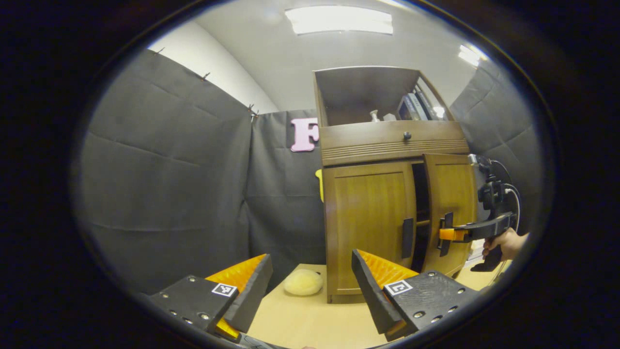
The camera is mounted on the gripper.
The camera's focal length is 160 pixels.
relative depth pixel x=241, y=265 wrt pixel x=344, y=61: -50.4 cm
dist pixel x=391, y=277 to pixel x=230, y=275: 10.9 cm
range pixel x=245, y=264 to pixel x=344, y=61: 96.7 cm
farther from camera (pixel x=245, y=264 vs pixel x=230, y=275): pixel x=245, y=264
